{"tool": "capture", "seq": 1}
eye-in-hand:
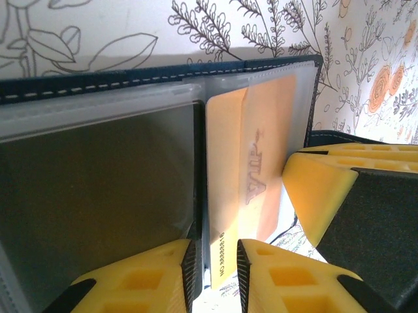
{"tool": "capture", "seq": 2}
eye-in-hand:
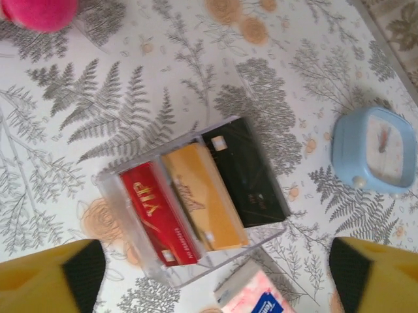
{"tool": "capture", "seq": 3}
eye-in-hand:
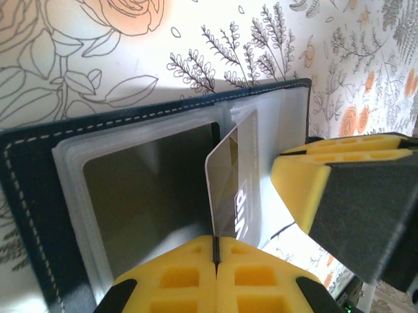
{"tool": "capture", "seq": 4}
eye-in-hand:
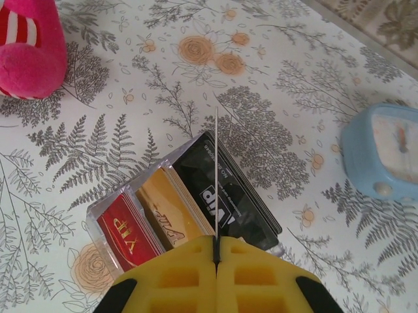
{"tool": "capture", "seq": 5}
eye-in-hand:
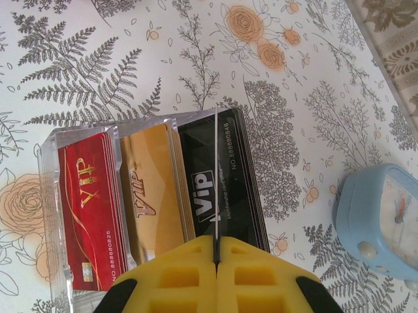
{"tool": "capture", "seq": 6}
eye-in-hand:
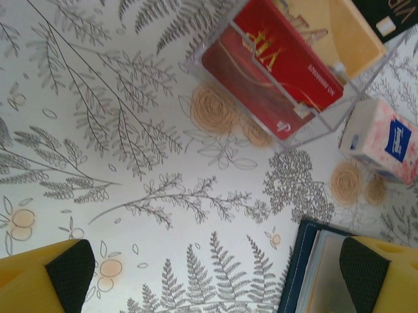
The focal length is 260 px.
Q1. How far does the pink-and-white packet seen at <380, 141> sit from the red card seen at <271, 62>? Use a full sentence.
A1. Taking depth into account, the red card seen at <271, 62> and the pink-and-white packet seen at <380, 141> are 12.6 centimeters apart.

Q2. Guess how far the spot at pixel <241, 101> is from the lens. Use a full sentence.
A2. Along the camera's viewing axis, the spot at pixel <241, 101> is 18.8 centimeters out.

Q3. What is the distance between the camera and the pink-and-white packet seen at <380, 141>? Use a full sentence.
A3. The pink-and-white packet seen at <380, 141> appears at a camera distance of 21.6 centimeters.

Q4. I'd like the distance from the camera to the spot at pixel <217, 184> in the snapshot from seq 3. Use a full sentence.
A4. The distance from the camera to the spot at pixel <217, 184> in the snapshot from seq 3 is 10.0 centimeters.

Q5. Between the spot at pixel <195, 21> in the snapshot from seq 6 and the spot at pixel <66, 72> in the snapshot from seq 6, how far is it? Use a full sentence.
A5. From the spot at pixel <66, 72> in the snapshot from seq 6 to the spot at pixel <195, 21> in the snapshot from seq 6 it is 9.5 centimeters.

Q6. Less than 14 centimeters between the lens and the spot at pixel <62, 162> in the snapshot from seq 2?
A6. Nope

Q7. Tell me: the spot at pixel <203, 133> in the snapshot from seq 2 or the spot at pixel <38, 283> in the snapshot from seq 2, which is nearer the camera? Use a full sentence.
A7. Of the spot at pixel <203, 133> in the snapshot from seq 2 and the spot at pixel <38, 283> in the snapshot from seq 2, the shallower in depth is the spot at pixel <38, 283> in the snapshot from seq 2.

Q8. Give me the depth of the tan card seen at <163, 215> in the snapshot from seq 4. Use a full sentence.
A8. The tan card seen at <163, 215> in the snapshot from seq 4 appears at a camera distance of 18.8 centimeters.

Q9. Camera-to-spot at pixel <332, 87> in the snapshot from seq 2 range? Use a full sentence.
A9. The depth at the spot at pixel <332, 87> in the snapshot from seq 2 is 30.6 centimeters.

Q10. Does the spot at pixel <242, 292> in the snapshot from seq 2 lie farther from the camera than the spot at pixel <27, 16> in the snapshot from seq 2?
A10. Yep

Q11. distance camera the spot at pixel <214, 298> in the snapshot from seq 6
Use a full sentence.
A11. Seen from the camera, the spot at pixel <214, 298> in the snapshot from seq 6 lies at a depth of 18.5 centimeters.

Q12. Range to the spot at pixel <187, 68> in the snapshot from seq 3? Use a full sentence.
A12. The spot at pixel <187, 68> in the snapshot from seq 3 appears at a camera distance of 10.0 centimeters.

